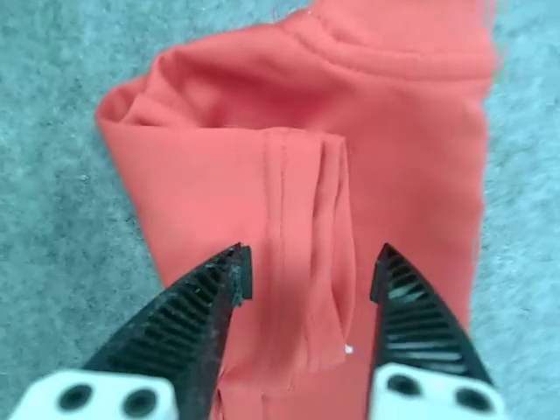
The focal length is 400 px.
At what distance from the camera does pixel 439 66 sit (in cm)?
13.7

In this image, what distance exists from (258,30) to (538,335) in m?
0.198

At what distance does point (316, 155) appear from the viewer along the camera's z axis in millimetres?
146

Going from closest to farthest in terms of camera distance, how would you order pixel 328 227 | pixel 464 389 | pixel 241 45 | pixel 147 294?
pixel 464 389
pixel 241 45
pixel 328 227
pixel 147 294

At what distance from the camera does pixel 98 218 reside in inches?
6.61

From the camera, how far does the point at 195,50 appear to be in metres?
0.134

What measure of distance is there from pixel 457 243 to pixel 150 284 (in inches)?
5.26

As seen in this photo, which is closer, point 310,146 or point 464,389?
point 464,389

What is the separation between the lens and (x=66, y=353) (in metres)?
0.194

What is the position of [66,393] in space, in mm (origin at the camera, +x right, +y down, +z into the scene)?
(-38, 34, 72)

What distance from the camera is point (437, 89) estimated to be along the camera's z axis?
0.139 metres

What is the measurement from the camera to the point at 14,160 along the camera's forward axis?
0.158 metres

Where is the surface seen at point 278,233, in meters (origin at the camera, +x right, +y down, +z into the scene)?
(0.001, 0.011, 0.152)

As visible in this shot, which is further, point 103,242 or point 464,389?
point 103,242

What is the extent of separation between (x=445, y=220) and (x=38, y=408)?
0.473ft

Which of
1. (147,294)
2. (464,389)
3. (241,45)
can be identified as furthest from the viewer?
(147,294)

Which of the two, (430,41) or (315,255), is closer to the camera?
(430,41)

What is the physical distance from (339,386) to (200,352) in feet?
0.426

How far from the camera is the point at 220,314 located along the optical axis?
0.345ft

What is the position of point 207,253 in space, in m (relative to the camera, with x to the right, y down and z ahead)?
(-0.026, 0.019, 0.155)

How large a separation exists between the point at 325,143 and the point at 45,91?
0.106 meters

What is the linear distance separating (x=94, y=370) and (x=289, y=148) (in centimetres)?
9.4

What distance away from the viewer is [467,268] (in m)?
0.166
